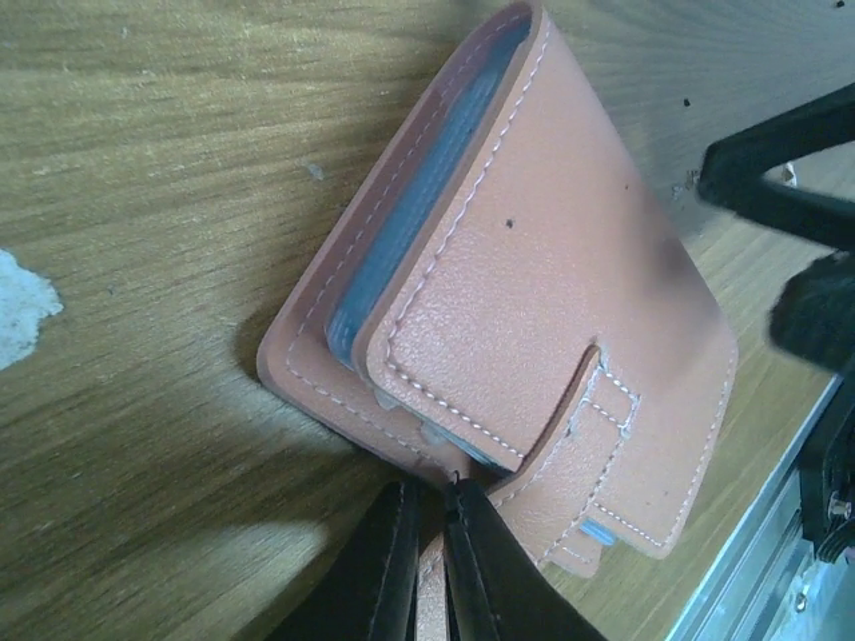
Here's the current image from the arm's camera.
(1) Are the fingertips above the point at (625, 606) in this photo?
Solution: yes
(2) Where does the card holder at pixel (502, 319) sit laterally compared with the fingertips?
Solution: 1.1 centimetres right
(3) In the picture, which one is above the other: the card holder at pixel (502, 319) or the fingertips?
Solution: the card holder at pixel (502, 319)
